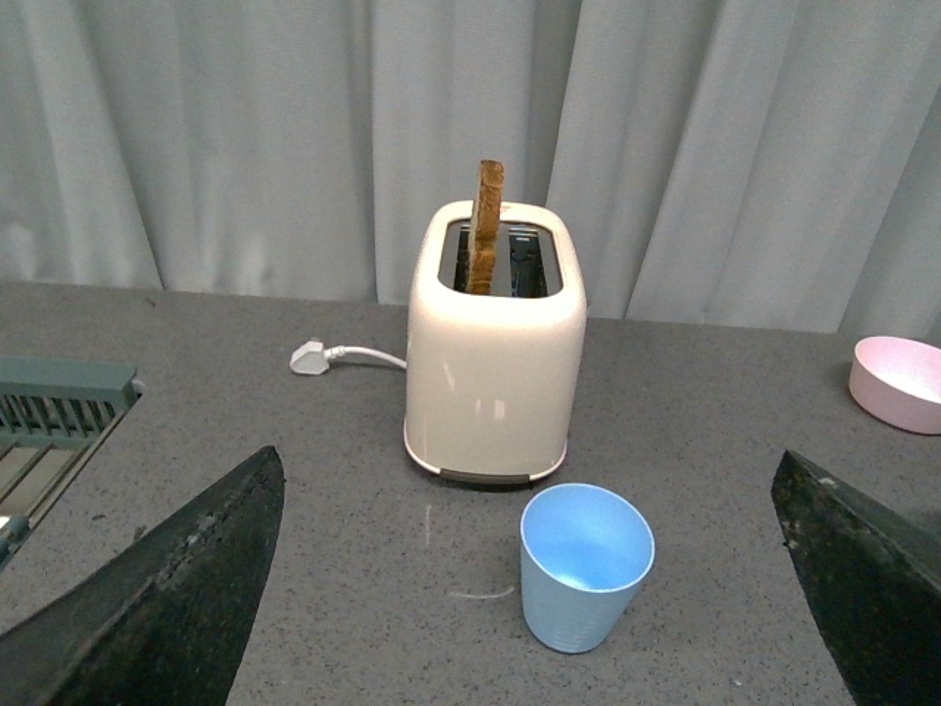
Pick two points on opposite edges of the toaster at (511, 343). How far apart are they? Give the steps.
True size ≈ 12.6 cm
Opposite edges: (408, 337), (581, 347)
Size in pixels = √((581 − 408)² + (347 − 337)²) = 173 px
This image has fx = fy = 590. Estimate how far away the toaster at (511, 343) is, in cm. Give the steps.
Depth = focal length × true size / size in pixels = 590 × 12.6 / 173 = 43.0 cm
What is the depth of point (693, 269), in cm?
68.6
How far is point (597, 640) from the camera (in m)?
0.359
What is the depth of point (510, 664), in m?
0.363
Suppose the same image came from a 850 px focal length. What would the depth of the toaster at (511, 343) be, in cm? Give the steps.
Depth = focal length × true size / size in pixels = 850 × 12.6 / 173 = 61.9 cm
